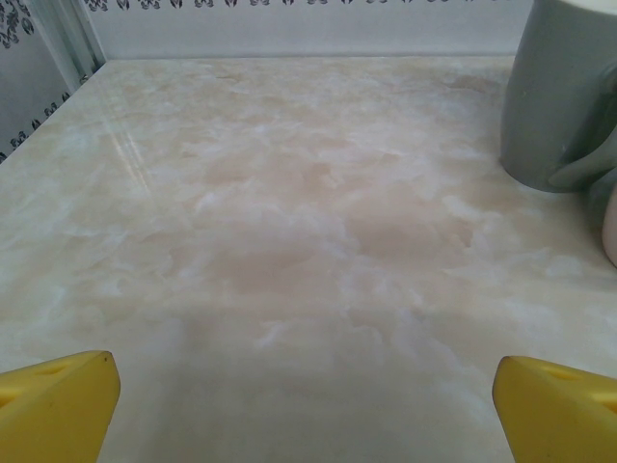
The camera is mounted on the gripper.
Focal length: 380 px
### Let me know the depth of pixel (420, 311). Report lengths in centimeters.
Pixel (420, 311) sits about 18.0 centimeters away.

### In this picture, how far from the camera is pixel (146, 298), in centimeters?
19.3 centimeters or so.

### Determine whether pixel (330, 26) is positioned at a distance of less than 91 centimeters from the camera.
yes

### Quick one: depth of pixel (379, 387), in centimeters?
Around 15.7 centimeters.

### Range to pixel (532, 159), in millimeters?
It's 217 millimeters away.

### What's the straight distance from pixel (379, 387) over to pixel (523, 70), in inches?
I'd say 7.0 inches.

